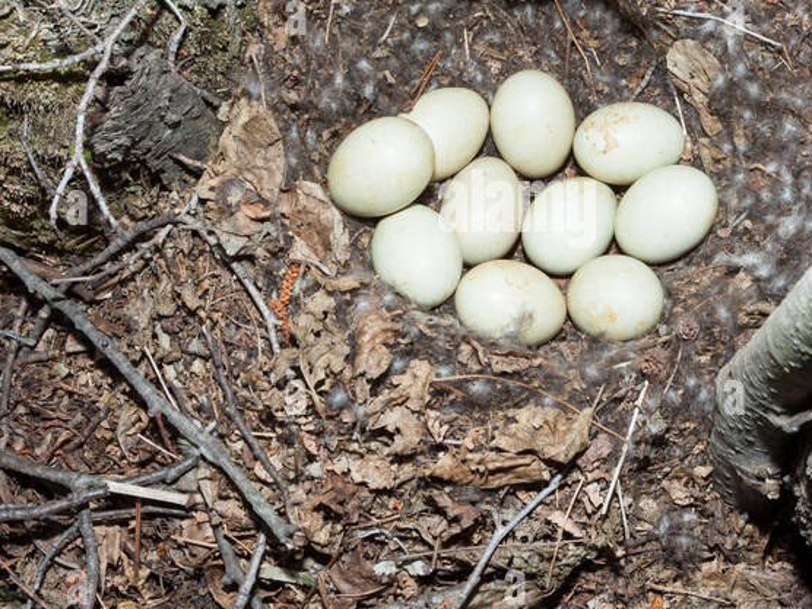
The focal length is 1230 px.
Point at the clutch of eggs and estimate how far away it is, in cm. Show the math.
Location: (511, 222)
Endpoints: (326, 180), (706, 234)
Span in pixels = √((706 - 326)² + (234 - 180)²) = 384 px
Physical span ≈ 20.8 cm
Depth = focal length × physical span / span in pixels = 1230 × 20.8 / 384 = 66.6 cm
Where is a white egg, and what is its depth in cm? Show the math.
Location: (510, 301)
Endpoints: (457, 291), (562, 316)
Span in pixels = √((562 - 457)² + (316 - 291)²) = 108 px
Physical span ≈ 5.7 cm
Depth = focal length × physical span / span in pixels = 1230 × 5.7 / 108 = 64.9 cm
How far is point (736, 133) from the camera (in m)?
0.66
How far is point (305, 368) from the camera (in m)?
0.58
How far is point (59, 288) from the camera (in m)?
0.62
